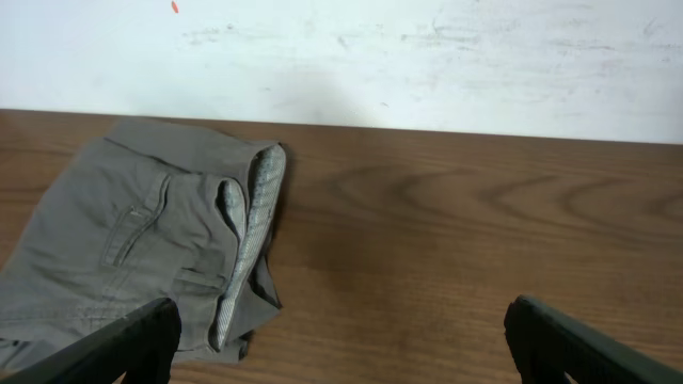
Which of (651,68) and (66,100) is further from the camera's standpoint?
(66,100)

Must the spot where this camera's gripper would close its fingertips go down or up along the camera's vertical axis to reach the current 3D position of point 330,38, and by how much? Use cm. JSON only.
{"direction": "up", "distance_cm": 20.4}

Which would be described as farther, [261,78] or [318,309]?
[261,78]

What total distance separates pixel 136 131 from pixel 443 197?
15.56 inches

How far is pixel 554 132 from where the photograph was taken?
469 mm

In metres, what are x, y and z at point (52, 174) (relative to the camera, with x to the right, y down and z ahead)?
(-0.389, -0.025, 0.457)

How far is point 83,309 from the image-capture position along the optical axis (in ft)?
0.983

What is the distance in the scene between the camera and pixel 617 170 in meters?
0.448

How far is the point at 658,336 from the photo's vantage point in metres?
0.341

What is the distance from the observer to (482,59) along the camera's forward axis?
1.263 feet

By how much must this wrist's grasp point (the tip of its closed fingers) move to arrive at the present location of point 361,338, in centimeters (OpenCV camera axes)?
(1.8, 11.1, 24.8)

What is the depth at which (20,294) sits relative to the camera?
1.004ft

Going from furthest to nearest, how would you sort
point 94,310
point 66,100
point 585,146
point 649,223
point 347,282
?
point 66,100
point 585,146
point 649,223
point 347,282
point 94,310

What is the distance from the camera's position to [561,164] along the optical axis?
454 mm

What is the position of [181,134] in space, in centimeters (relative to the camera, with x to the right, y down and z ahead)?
(-20.3, -7.3, 43.1)

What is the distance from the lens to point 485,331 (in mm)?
346

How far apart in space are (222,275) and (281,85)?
0.802 feet

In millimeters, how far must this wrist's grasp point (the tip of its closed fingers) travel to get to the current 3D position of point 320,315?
278

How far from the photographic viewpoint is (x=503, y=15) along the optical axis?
0.342m

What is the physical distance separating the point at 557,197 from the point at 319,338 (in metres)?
0.332

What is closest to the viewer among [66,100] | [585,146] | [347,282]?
[347,282]

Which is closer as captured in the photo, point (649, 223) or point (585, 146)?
point (649, 223)

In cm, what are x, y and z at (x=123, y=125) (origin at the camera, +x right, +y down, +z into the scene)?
(-28.5, -8.7, 44.3)

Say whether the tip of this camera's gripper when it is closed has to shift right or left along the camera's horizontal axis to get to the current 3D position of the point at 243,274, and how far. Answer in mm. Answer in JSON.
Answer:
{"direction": "left", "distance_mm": 97}

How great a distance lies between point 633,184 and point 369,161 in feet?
1.106

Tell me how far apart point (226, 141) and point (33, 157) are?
0.293 meters

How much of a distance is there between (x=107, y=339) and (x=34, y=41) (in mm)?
529
